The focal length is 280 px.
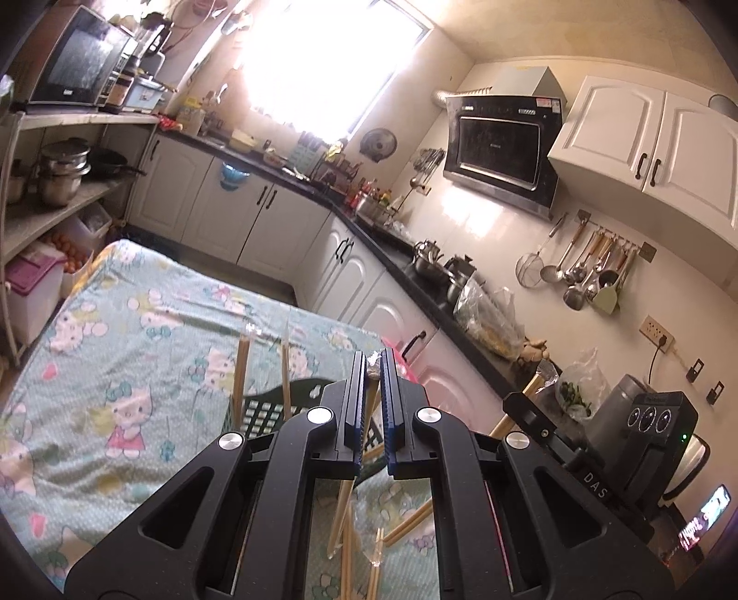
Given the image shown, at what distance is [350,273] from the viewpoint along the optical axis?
52.47 inches

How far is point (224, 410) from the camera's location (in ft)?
1.111

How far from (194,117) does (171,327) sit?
1727 millimetres

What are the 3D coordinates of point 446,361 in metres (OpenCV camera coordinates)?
(0.216, 0.184, 0.756)

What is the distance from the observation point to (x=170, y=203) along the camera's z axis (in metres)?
1.322

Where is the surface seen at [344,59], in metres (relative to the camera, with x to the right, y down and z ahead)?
(-0.196, -1.922, 1.731)

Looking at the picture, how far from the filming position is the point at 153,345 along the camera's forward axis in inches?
13.40

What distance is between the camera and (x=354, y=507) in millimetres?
310

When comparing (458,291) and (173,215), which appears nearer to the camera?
(458,291)

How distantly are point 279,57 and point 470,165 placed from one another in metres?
1.682

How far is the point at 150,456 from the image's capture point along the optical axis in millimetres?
208

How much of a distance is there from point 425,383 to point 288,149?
1918 mm

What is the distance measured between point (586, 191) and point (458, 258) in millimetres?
719

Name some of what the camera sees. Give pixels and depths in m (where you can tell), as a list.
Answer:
- counter (116, 369)
- green slotted basket (258, 411): 0.268 m

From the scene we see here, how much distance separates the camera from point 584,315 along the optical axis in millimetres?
906

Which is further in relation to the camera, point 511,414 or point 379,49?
point 379,49

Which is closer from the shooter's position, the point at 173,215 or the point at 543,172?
the point at 543,172

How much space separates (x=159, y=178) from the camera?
1.213 meters
